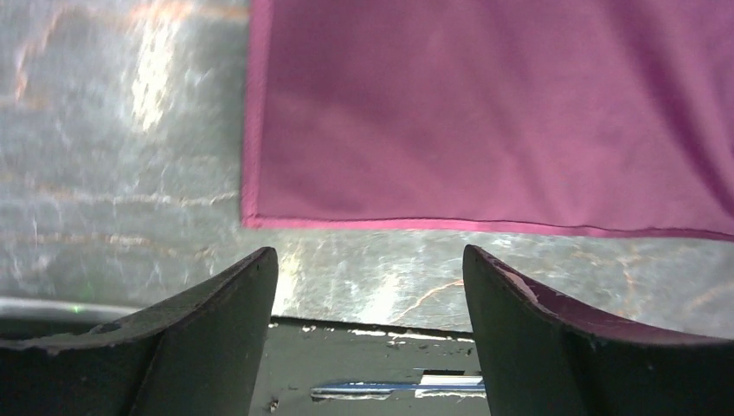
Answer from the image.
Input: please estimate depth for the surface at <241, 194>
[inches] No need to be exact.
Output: Around 7 inches.
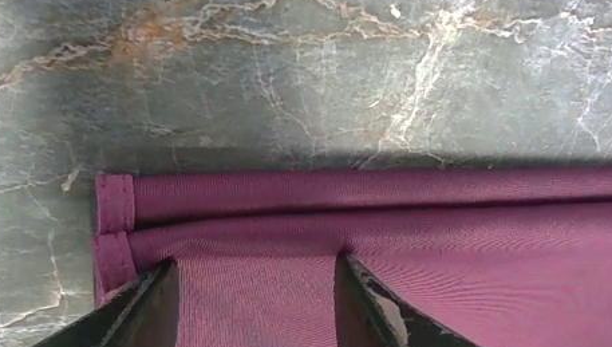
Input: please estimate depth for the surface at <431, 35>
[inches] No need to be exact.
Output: Around 5 inches.
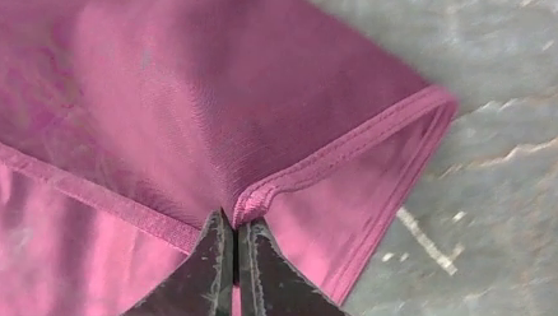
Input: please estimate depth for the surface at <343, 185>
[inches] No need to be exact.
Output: Around 9 inches.
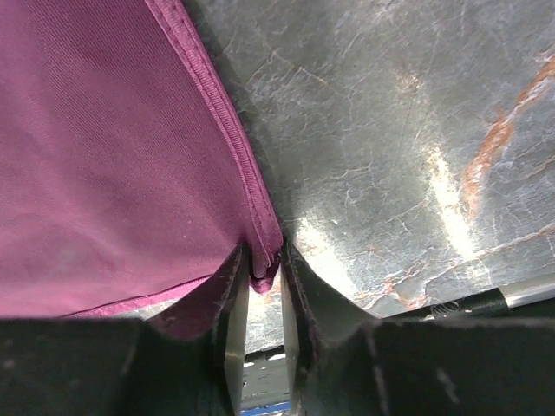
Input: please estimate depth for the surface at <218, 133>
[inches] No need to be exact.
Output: Around 4 inches.
